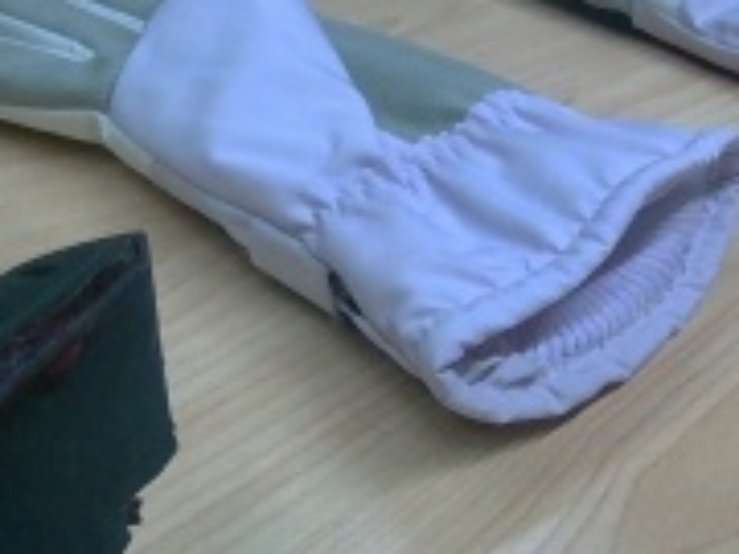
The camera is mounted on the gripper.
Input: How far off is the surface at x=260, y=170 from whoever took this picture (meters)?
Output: Roughly 0.202 m.
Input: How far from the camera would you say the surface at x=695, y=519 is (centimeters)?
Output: Looks like 16.0 cm.
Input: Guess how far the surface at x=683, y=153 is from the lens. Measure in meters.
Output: I'd estimate 0.181 m.
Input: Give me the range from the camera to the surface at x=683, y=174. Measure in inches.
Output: Somewhere near 7.1 in.
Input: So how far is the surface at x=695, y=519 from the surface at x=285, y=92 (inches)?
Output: Straight line: 5.3 in.
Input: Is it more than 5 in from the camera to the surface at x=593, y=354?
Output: yes
